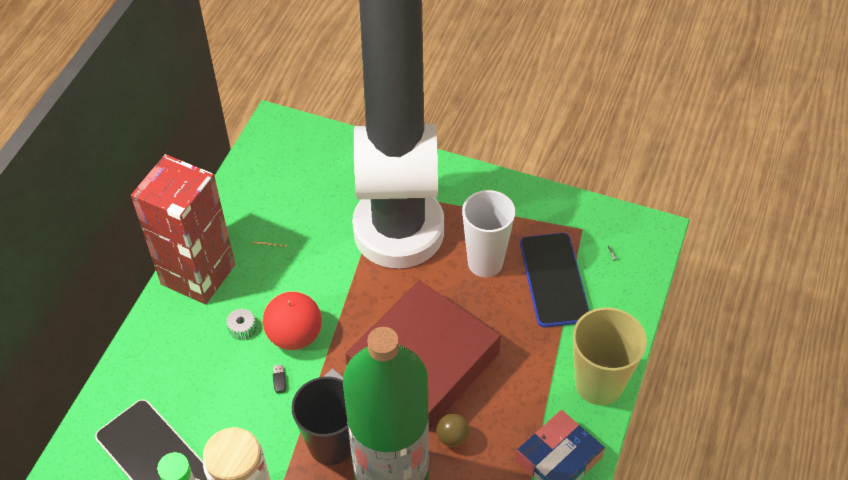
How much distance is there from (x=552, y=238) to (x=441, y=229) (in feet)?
0.50

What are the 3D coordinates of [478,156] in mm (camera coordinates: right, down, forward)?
(136, -208, 2902)

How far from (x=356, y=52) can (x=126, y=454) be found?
6.211 feet

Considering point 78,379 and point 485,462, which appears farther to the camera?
point 78,379

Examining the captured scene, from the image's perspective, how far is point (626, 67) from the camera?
3.08 meters

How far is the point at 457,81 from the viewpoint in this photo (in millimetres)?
3056

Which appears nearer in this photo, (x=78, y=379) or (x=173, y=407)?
(x=173, y=407)

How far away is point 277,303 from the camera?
4.776 feet

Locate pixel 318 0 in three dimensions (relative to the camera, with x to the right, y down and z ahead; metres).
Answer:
(-0.294, -0.668, 3.245)

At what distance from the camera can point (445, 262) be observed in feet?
5.16

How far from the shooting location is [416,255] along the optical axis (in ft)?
5.07

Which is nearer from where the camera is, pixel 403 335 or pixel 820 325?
pixel 403 335

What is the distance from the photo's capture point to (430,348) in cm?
143.8

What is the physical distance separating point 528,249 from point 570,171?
1.33 m

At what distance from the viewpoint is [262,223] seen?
1.61 metres

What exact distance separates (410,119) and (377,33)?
121 mm

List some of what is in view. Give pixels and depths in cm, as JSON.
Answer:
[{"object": "phone", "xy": [553, 279], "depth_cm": 154.4}, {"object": "cup", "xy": [487, 243], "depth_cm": 148.2}]

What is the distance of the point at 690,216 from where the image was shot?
2786 mm
